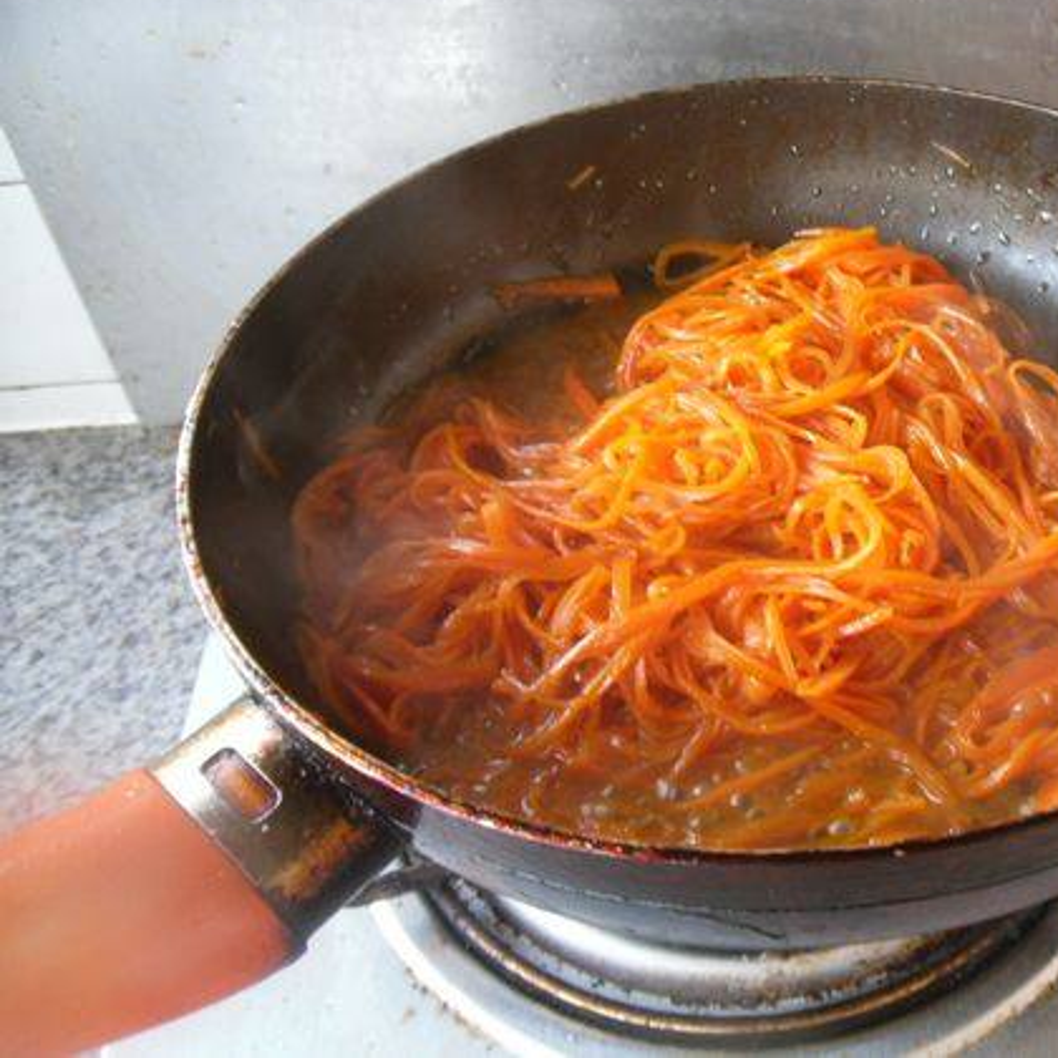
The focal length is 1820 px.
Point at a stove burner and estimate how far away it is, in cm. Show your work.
Position in the image: (719, 981)
Opposite edges: (411, 971), (1056, 981)
Size in pixels = sqrt((1056 - 411)^2 + (981 - 971)^2) = 645 px
Physical size ≈ 13.8 cm
Depth = focal length * physical size / size in pixels = 1820 * 13.8 / 645 = 38.9 cm
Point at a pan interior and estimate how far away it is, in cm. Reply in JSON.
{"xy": [903, 172], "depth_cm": 48.8}
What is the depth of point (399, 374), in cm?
47.2
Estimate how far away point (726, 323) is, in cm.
45.8
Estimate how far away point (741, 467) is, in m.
0.42
